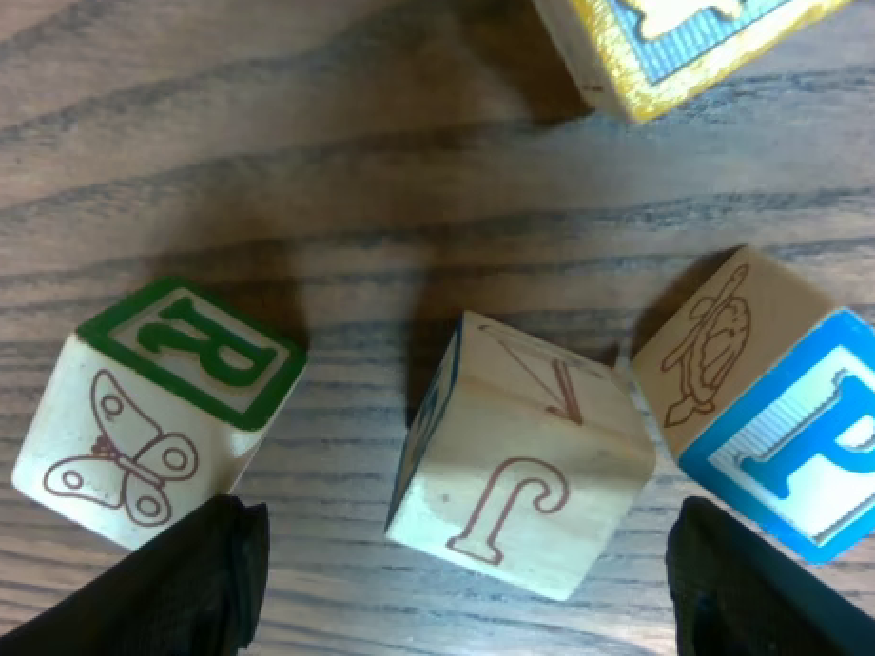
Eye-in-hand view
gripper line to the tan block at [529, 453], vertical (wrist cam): up 1.8 cm
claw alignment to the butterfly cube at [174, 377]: left 3.8 cm and up 2.5 cm
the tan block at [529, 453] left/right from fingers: right 1.2 cm
